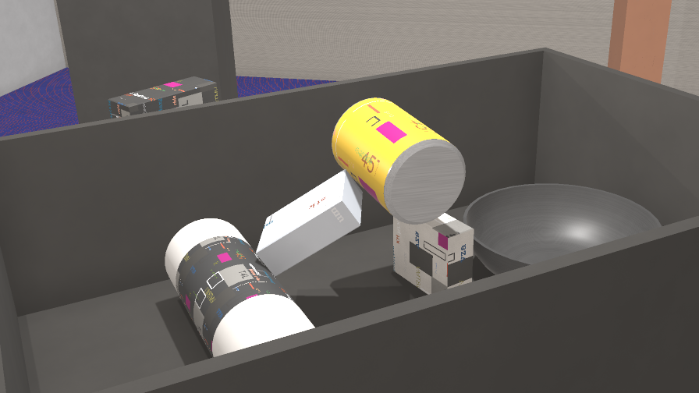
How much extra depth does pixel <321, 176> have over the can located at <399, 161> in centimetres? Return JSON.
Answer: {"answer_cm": 19.9}
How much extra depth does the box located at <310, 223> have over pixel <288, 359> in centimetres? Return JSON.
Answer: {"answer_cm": 25.9}
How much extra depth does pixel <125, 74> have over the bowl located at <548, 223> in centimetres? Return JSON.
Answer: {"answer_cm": 129.7}
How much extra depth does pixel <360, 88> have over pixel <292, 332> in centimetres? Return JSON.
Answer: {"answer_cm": 22.7}
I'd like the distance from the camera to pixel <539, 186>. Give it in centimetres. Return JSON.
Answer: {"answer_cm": 81.1}
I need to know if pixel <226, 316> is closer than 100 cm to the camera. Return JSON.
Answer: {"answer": true}
